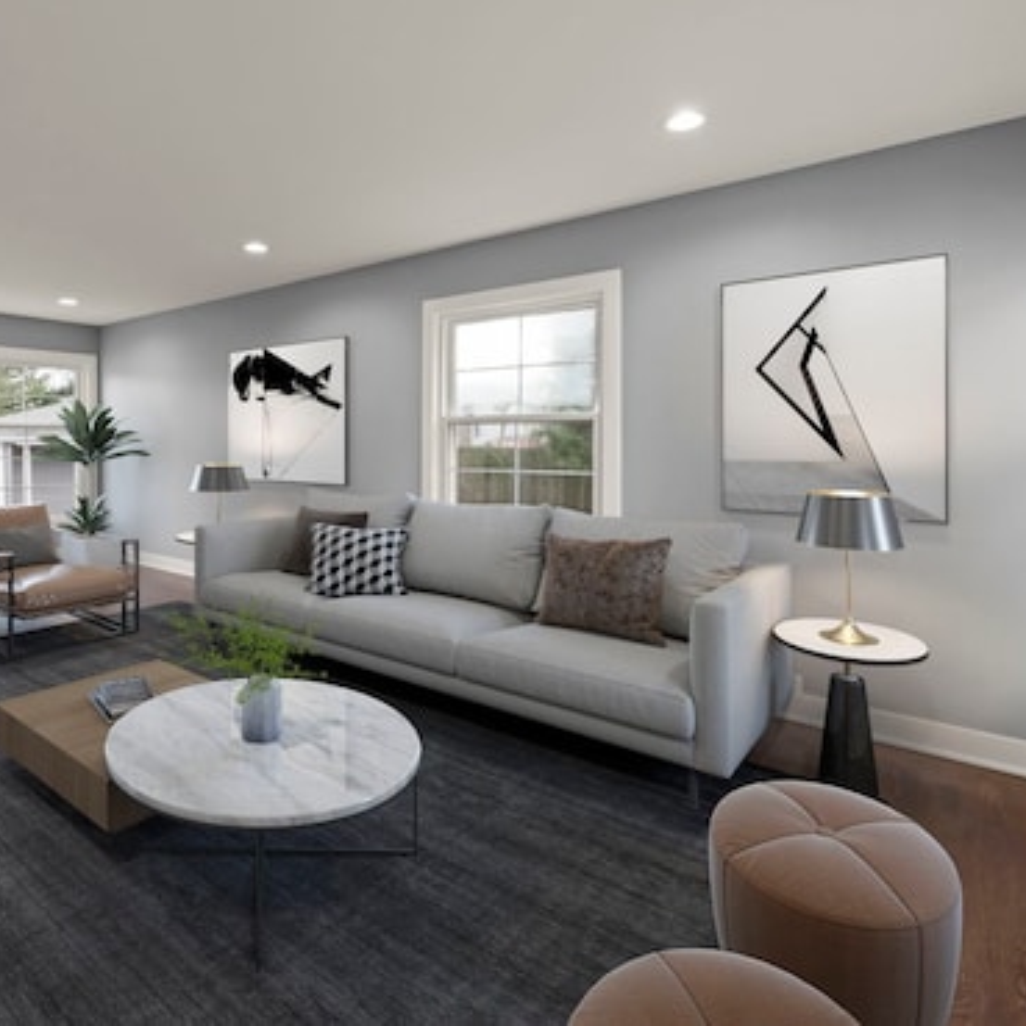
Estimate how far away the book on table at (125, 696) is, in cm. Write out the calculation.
Edges: (97, 710), (145, 679)
Physical size ≈ 21.2 cm
Size in pixels = √((145 − 97)² + (710 − 679)²) = 57 px
Focal length ≈ 730 px
Distance from the camera = focal length × physical size ÷ size in pixels = 730 × 21.2 ÷ 57 = 271.5 cm
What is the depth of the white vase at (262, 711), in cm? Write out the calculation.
Edges: (260, 678), (260, 743)
Physical size ≈ 19.5 cm
Size in pixels = 743 − 678 = 65 px
Distance from the camera = focal length × physical size ÷ size in pixels = 730 × 19.5 ÷ 65 = 219.0 cm
